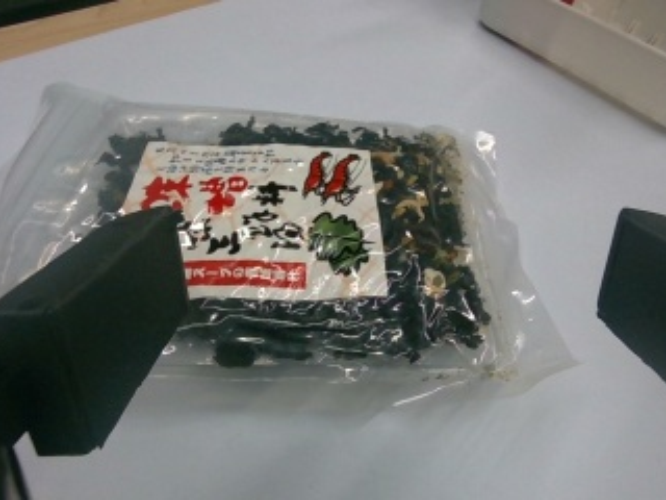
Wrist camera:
In this image, which is closer: point [163, 69] or point [425, 163]?
point [425, 163]
Find the depth of point [28, 65].
30.5 centimeters
Point [175, 63] vs point [319, 219]: is the first one nearer the camera? Reply YES or NO.
NO
Tell me the distance from the camera to point [238, 367].
18.0 centimeters
Point [157, 48] is how far from the camera?
33.3 centimeters
